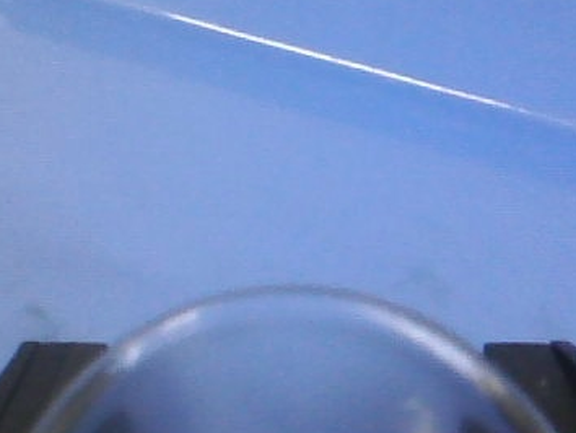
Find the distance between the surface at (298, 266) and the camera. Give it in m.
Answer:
Approx. 0.162 metres.
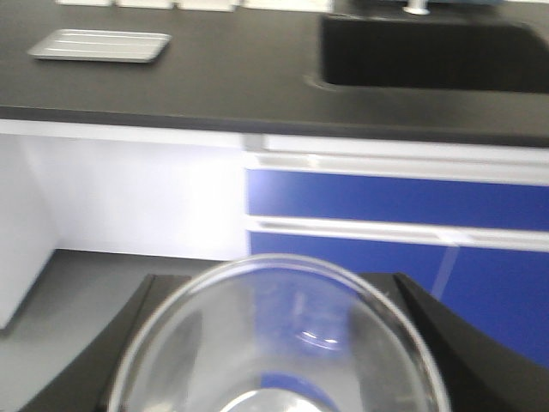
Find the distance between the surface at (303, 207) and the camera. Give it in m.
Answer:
Approx. 0.777 metres.
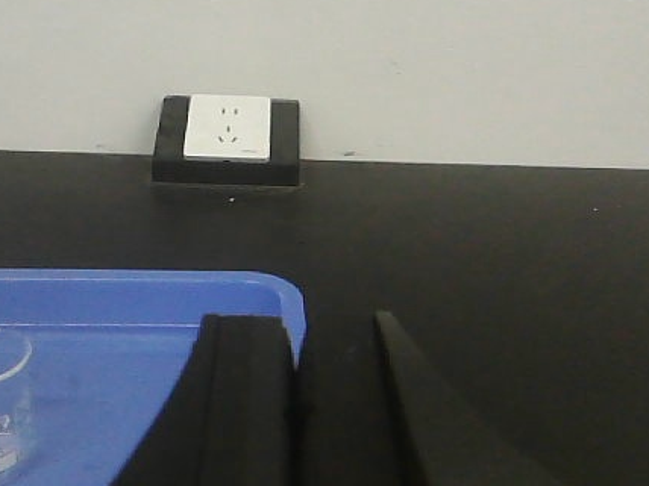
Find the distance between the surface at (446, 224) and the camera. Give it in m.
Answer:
Approx. 0.667 metres.
